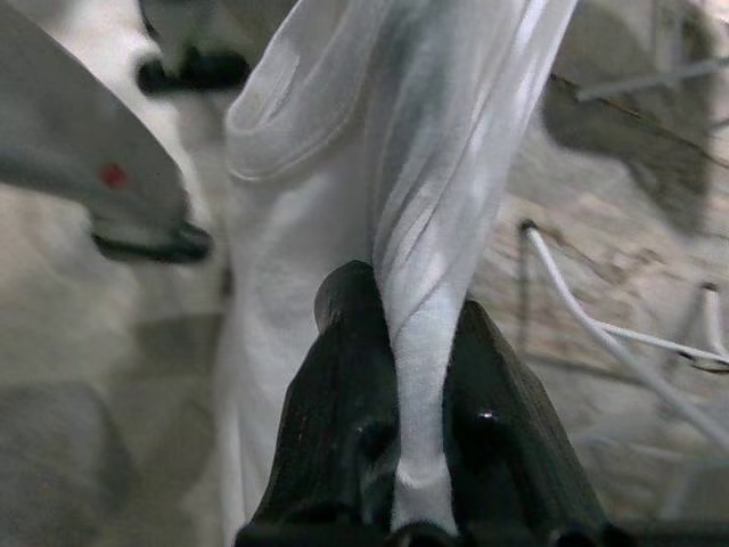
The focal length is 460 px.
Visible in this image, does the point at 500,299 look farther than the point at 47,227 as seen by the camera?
Yes

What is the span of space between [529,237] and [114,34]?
2.777ft

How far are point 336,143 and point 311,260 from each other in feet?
0.090

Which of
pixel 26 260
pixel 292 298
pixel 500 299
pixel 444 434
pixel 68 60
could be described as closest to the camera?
pixel 444 434

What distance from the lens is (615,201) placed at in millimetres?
1040

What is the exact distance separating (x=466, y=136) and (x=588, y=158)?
3.613ft

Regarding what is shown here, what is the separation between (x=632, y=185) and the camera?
1055 millimetres

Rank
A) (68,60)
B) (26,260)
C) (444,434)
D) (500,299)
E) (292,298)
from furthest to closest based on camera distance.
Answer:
(500,299) → (26,260) → (68,60) → (292,298) → (444,434)

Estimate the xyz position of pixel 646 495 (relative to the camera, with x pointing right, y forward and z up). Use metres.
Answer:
(0.628, 1.027, -0.502)

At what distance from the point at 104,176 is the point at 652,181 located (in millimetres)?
1143

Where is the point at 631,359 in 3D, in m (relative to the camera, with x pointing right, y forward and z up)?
(0.415, 0.716, -0.140)

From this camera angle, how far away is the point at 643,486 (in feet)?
3.363

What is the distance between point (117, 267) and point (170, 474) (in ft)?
1.274

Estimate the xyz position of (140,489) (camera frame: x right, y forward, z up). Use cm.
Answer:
(-40.3, 83.5, -39.8)

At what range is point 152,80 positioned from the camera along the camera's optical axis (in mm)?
775

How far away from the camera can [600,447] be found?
997 millimetres

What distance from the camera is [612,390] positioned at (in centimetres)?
101.5

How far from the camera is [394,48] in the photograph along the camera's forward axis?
0.066m

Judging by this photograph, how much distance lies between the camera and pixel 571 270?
100.2 centimetres

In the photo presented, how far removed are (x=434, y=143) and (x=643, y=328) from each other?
1.175 meters

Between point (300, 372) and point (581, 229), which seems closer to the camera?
point (300, 372)

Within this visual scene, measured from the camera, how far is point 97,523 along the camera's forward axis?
0.817 m

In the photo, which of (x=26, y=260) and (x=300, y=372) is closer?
(x=300, y=372)
